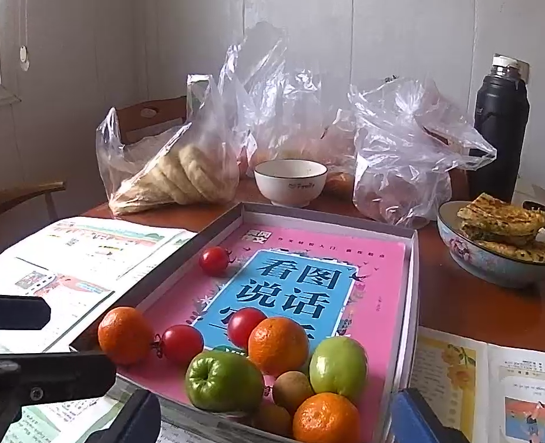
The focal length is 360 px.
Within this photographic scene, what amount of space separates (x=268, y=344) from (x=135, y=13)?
1.560 meters

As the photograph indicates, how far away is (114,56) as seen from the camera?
1245 millimetres

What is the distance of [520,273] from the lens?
330 mm

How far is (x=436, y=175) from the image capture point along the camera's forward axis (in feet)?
1.484

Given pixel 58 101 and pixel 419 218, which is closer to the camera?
pixel 419 218

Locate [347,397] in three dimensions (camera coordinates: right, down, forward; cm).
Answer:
(4.4, 10.1, 18.8)

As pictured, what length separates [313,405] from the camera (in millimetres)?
176

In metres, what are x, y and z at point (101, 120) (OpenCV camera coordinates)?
(-0.653, -0.418, 1.260)

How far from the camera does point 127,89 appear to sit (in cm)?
135.3

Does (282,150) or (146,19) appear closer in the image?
(282,150)

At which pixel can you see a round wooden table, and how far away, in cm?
(506,308), 32.5 cm

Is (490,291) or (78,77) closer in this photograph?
(490,291)

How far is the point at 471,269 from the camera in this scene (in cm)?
38.1

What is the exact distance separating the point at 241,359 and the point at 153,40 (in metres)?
1.523

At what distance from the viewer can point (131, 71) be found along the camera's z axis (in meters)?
1.348

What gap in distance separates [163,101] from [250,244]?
3.614 feet

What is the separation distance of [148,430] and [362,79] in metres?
1.208

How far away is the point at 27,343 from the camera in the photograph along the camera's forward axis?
27.0 centimetres
